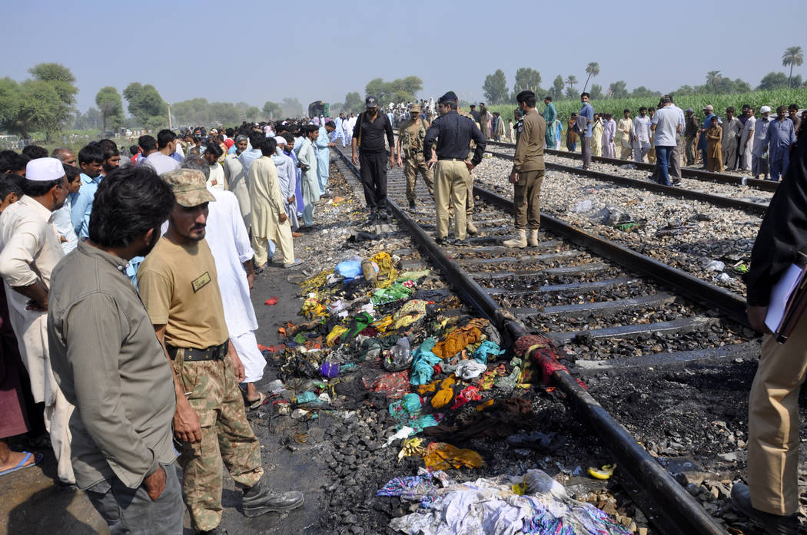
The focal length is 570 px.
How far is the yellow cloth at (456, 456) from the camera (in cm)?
358.8
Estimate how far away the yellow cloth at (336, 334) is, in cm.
615.6
